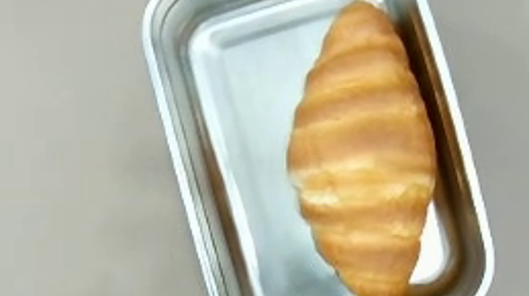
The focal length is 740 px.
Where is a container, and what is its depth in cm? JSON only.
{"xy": [233, 27], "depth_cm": 37.1}
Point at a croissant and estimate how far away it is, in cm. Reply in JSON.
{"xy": [362, 154], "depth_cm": 32.2}
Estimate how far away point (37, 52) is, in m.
0.40
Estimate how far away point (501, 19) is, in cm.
34.4
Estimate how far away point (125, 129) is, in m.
0.39
